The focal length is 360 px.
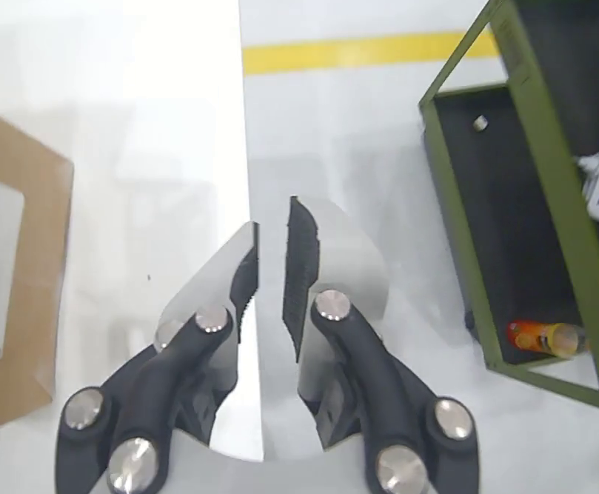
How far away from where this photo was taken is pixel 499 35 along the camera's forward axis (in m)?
0.589

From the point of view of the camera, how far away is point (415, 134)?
1017mm

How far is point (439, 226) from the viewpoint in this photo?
98.2 cm

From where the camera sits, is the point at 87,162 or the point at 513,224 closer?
the point at 87,162

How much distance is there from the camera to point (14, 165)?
0.256 m

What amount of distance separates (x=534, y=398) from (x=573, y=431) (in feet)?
0.444

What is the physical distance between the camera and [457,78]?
1.054 meters

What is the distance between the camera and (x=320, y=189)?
3.225ft

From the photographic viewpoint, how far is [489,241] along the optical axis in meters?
0.854

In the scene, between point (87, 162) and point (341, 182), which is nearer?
point (87, 162)

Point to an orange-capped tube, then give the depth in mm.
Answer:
[544, 338], 730 mm

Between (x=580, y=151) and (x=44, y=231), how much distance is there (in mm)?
754

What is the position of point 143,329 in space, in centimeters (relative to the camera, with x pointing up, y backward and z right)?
(-7.8, -32.8, -14.9)

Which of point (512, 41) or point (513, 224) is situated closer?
point (512, 41)

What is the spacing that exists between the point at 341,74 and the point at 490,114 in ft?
1.398

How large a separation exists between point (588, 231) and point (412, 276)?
18.85 inches

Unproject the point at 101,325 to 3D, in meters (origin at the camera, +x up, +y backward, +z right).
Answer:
(-0.075, -0.328, -0.190)

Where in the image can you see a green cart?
(554, 234)

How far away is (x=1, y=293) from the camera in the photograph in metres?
0.247
